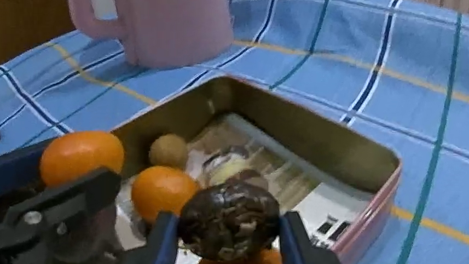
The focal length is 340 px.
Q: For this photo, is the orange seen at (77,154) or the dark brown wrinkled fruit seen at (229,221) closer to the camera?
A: dark brown wrinkled fruit
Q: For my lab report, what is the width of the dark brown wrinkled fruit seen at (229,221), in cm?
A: 3.5
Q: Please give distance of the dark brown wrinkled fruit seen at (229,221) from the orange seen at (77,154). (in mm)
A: 76
